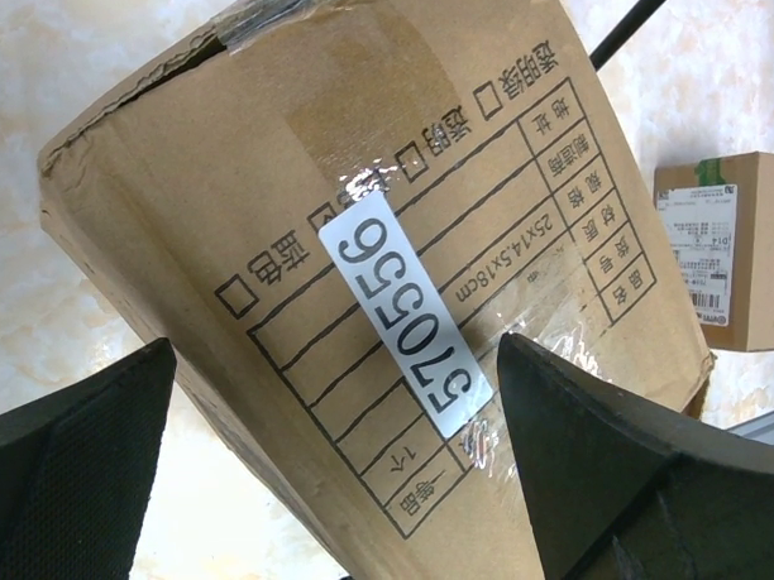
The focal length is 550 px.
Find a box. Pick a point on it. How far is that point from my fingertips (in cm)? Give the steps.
Where the fingertips would meet: pixel (339, 348), depth ≈ 14.9 cm
Box: pixel (741, 204), depth ≈ 48.4 cm
Ahead = object depth - fingertip depth = 48.4 - 14.9 = 33.5 cm
Right of the fingertips ≈ 36.0 cm
Down from the fingertips ≈ -8.4 cm
Distance = √(ahead² + right² + down²) = √(33.5² + 36.0² + (-8.4)²) = 49.9 cm
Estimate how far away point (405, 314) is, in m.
0.14
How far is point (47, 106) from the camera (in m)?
0.31
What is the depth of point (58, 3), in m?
0.31
